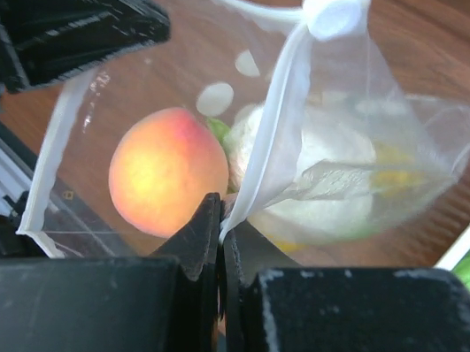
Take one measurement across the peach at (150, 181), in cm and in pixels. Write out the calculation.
Actual size ~ 7.0 cm
Endpoints: (116, 208), (212, 134)
Apparent size = sqrt((212 - 116)**2 + (208 - 134)**2) = 121 px
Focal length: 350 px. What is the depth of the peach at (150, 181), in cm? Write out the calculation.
Depth = focal length * actual size / apparent size = 350 * 7.0 / 121 = 20.2 cm
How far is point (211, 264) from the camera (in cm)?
7.7
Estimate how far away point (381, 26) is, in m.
0.37
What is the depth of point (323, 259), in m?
0.38
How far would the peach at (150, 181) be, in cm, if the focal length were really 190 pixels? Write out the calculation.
Depth = focal length * actual size / apparent size = 190 * 7.0 / 121 = 11.0 cm
